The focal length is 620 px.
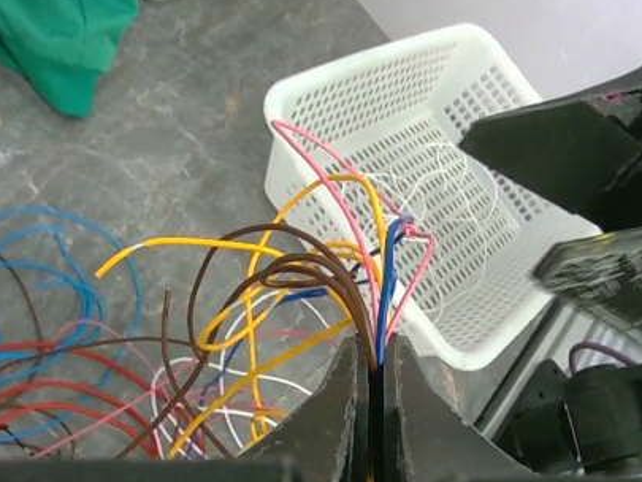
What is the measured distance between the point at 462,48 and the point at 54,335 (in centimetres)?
48.7

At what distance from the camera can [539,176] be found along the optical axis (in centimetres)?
23.5

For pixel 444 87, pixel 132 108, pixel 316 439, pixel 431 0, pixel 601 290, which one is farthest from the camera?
pixel 431 0

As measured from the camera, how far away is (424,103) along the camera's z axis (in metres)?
0.706

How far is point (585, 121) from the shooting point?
0.223 metres

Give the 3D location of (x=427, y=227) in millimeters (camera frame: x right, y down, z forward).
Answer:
(109, -13, 629)

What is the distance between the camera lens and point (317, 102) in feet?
1.728

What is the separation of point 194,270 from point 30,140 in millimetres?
148

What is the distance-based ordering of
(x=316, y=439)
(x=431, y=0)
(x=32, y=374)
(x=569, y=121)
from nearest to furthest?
(x=316, y=439) → (x=569, y=121) → (x=32, y=374) → (x=431, y=0)

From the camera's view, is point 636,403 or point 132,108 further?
point 132,108

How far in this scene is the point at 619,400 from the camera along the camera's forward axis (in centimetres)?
45.5

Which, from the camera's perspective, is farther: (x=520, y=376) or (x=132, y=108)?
(x=520, y=376)

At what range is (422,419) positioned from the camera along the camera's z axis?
8.9 cm

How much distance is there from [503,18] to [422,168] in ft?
0.684

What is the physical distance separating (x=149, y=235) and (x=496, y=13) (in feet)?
1.565

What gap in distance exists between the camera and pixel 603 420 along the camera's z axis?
0.457m

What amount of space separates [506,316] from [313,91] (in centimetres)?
24.0

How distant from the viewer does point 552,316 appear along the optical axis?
676mm

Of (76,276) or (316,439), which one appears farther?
(76,276)

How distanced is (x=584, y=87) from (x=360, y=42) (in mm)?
261

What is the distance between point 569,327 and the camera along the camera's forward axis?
0.680m

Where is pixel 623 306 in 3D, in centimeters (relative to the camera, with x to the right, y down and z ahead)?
(8.3, 1.8, 16.1)

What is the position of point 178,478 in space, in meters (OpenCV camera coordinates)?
(-0.008, 0.013, 0.034)
